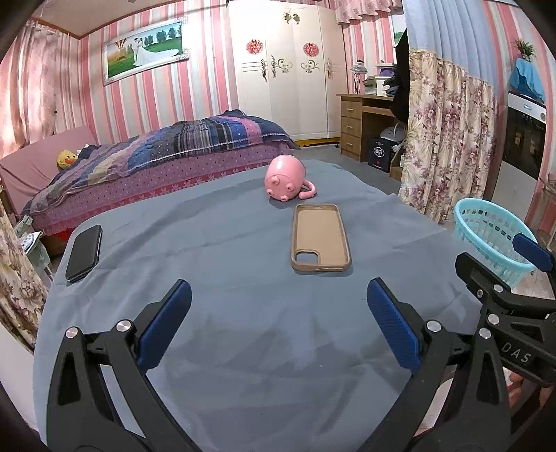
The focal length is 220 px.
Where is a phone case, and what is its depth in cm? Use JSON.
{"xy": [319, 233], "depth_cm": 31.5}
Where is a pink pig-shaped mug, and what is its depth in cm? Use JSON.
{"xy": [284, 179], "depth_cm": 38.7}
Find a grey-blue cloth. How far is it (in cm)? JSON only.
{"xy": [278, 360], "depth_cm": 16.5}
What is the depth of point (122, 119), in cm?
223.0
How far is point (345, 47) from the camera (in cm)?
221.2
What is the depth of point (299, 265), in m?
0.26
